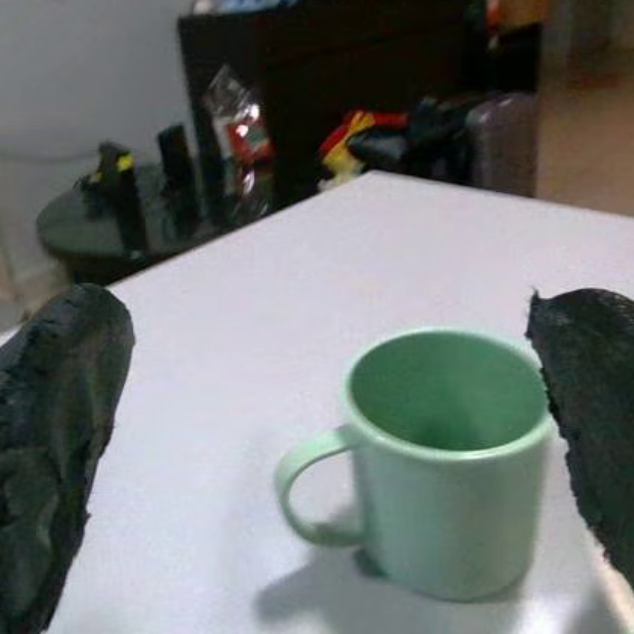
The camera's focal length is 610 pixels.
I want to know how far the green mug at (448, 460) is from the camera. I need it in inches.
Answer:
Depth: 8.4 inches.
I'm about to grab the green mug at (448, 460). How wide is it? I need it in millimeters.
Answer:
I'd estimate 91 millimeters.
